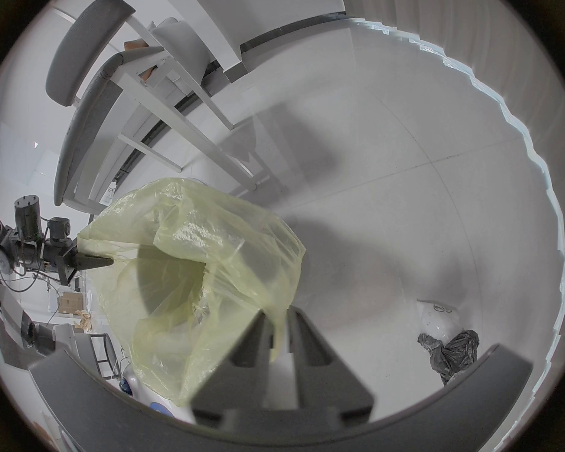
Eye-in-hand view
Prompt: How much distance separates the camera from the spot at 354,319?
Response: 28.6 centimeters

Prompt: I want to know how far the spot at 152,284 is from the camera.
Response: 17.4 centimeters

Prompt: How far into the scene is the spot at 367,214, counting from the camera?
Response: 33.2 centimeters

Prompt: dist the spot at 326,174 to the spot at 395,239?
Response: 22.8 centimeters

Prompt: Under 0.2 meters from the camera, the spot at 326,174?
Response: No

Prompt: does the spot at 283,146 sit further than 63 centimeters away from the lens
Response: No

